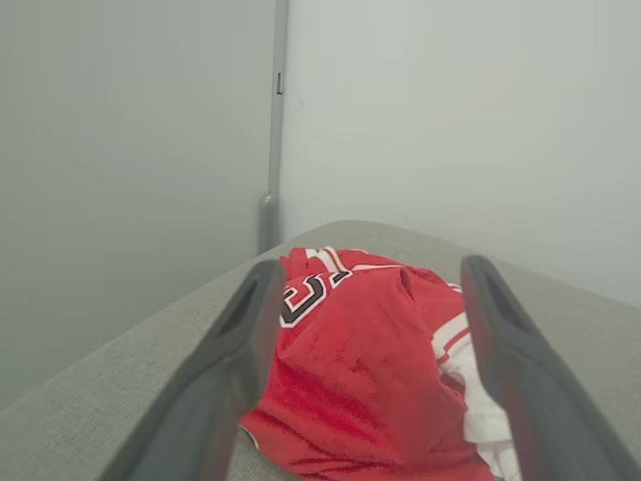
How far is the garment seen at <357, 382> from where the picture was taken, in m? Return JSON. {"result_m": 0.221}
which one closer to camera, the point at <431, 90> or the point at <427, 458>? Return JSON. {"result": "point at <427, 458>"}
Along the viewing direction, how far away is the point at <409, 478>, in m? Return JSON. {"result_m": 0.221}
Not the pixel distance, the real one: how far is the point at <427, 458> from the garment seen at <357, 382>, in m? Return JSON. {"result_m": 0.055}
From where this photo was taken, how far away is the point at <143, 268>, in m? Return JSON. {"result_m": 0.729}
